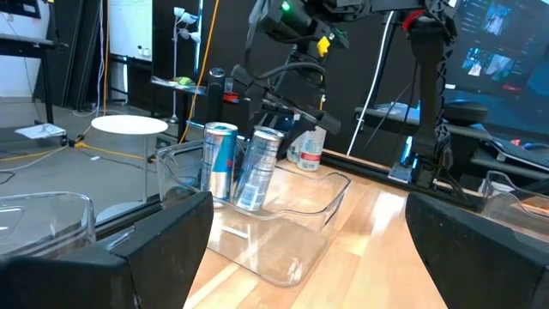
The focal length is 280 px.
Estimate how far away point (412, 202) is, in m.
0.102
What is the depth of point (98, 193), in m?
1.996
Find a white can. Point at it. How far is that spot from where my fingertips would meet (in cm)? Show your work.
Where the fingertips would meet: pixel (302, 205), depth ≈ 11.0 cm
White can: pixel (311, 164), depth ≈ 69.8 cm
Ahead = object depth - fingertip depth = 69.8 - 11.0 = 58.8 cm
Right of the fingertips ≈ 7.7 cm
Down from the fingertips ≈ -0.1 cm
Total distance = √(ahead² + right² + down²) = √(58.8² + 7.7² + (-0.1)²) = 59.3 cm
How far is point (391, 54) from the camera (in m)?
1.110
